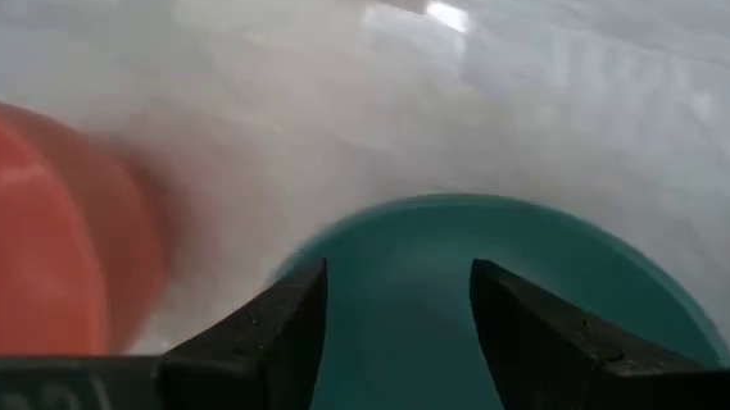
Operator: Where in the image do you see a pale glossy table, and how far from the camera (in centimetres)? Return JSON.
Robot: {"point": [368, 99], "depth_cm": 19.4}
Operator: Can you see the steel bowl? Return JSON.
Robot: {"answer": false}
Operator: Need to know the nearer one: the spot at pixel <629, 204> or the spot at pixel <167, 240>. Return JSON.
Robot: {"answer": "spot at pixel <629, 204>"}
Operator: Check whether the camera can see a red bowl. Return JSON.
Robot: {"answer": true}
